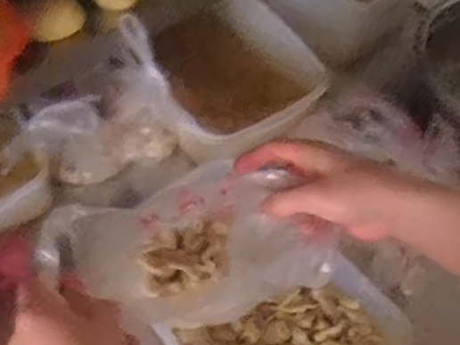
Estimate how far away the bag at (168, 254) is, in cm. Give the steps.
Edge pixels: (36, 260), (291, 182)
Real size ≈ 22.2 cm
Apparent size = √((291 − 36)² + (260 − 182)²) = 267 px
Focal length ≈ 550 px
Depth = focal length × real size ÷ apparent size = 550 × 22.2 ÷ 267 = 45.7 cm
